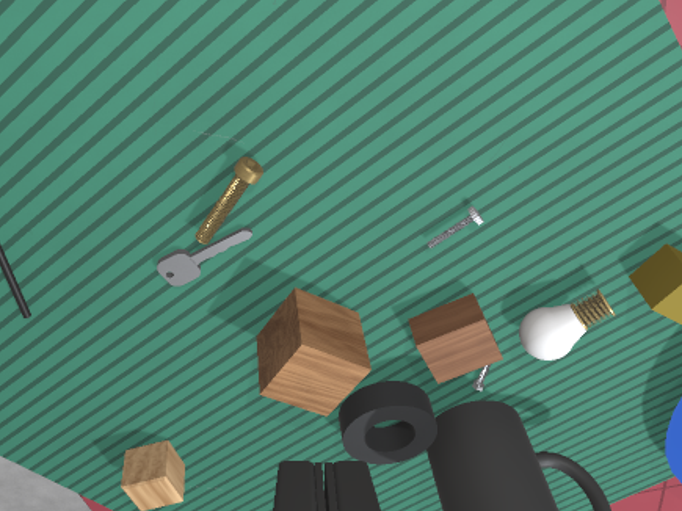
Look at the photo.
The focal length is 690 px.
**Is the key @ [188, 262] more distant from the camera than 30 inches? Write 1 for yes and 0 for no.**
0

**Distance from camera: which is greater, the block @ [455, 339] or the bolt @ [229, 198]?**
the block

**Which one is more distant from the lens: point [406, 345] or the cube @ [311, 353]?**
point [406, 345]

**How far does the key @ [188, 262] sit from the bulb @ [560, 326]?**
about 8 inches

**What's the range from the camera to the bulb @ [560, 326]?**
about 15 inches

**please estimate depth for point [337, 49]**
about 11 inches

